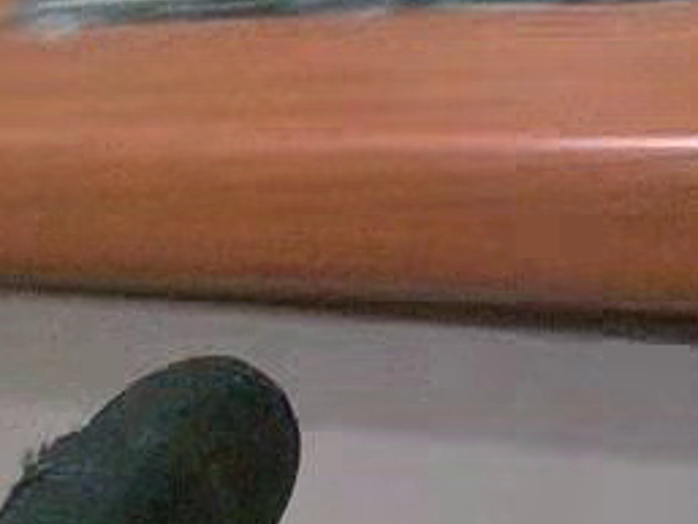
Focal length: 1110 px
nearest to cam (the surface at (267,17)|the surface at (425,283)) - the surface at (425,283)
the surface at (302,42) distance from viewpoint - 23.9 cm
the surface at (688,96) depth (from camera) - 17.8 cm
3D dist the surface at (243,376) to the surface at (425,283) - 10.5 cm
